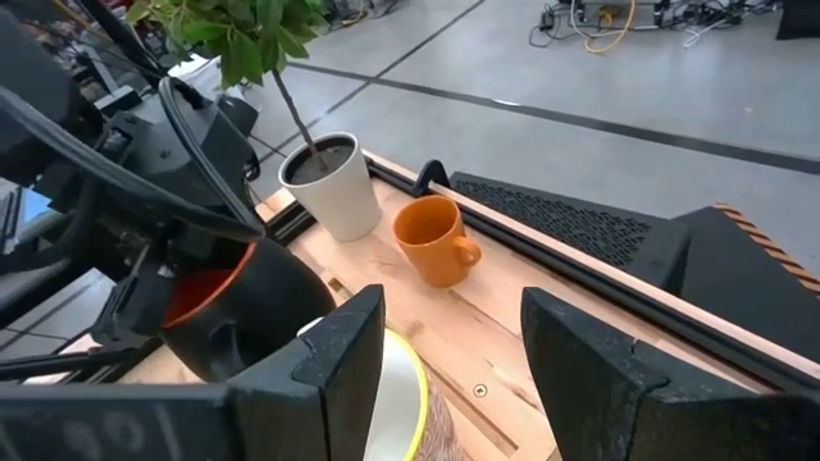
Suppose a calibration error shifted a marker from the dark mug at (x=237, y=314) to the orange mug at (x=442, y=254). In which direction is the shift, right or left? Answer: right
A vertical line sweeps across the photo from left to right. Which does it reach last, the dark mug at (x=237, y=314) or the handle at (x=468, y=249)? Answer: the handle
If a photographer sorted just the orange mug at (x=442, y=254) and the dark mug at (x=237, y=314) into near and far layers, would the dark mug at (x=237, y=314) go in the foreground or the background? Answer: the foreground
